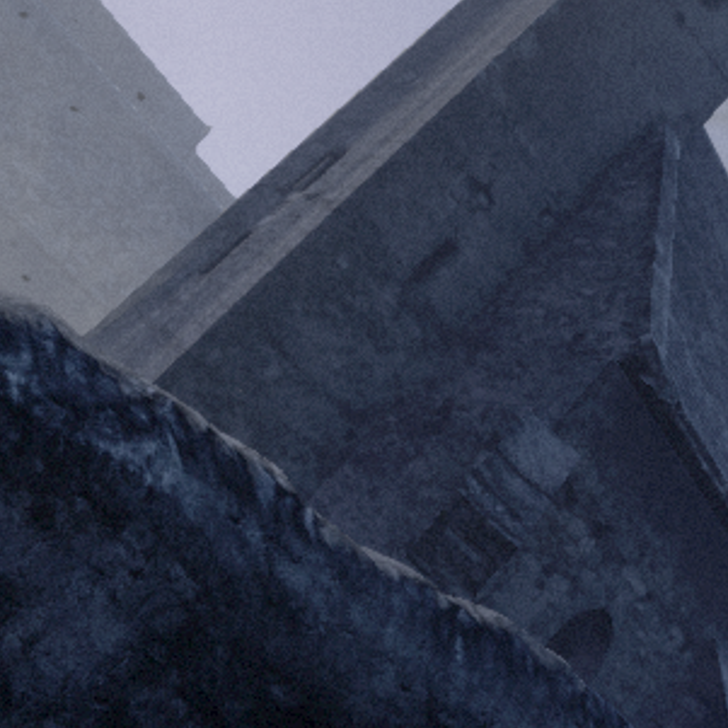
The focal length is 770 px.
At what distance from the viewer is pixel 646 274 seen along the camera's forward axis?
8555mm

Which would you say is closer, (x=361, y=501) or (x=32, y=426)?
(x=32, y=426)

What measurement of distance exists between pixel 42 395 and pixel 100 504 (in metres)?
0.34

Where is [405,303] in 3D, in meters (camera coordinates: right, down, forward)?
(0.53, -0.80, 9.55)

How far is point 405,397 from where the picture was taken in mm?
9864

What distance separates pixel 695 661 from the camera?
9827 mm

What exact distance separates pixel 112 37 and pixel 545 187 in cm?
3910

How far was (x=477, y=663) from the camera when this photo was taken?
2.99 m

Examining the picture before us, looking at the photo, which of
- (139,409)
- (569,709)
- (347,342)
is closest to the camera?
(139,409)

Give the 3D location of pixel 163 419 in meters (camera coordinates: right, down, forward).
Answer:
(-0.60, 0.15, 2.43)

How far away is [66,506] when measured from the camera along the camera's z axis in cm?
220

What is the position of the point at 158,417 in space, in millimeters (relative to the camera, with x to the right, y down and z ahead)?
(-615, 142, 2421)

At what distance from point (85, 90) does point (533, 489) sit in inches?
1143

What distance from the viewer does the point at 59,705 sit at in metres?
2.31

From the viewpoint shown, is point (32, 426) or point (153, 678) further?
point (153, 678)

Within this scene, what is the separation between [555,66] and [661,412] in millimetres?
4756

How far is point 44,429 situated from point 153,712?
0.90 metres

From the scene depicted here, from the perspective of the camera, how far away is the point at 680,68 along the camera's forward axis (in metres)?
10.6

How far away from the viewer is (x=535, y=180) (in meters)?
9.94

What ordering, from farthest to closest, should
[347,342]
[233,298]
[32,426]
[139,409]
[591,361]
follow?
[347,342] → [233,298] → [591,361] → [139,409] → [32,426]

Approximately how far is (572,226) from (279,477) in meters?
8.44

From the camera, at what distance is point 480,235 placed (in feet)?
32.1

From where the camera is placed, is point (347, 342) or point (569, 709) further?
point (347, 342)
